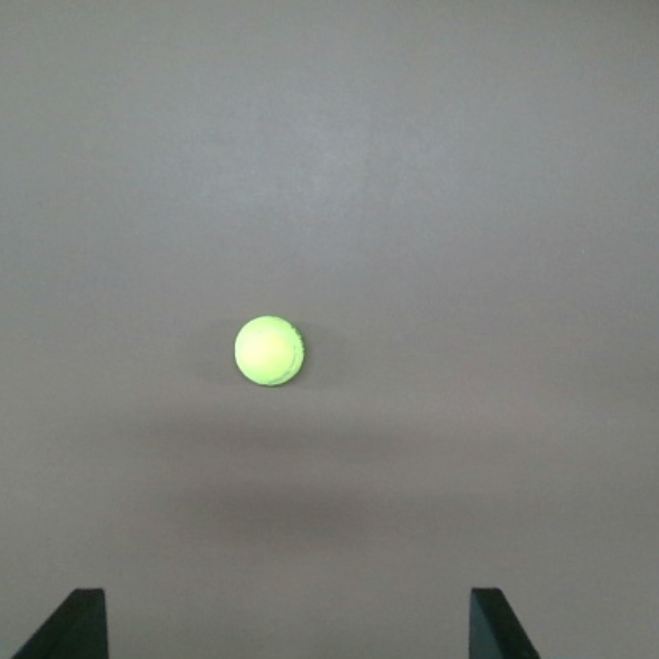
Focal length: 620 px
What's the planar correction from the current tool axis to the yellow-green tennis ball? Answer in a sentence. In its own frame, the gripper should go toward the yellow-green tennis ball by 45 millimeters left and 47 millimeters up.
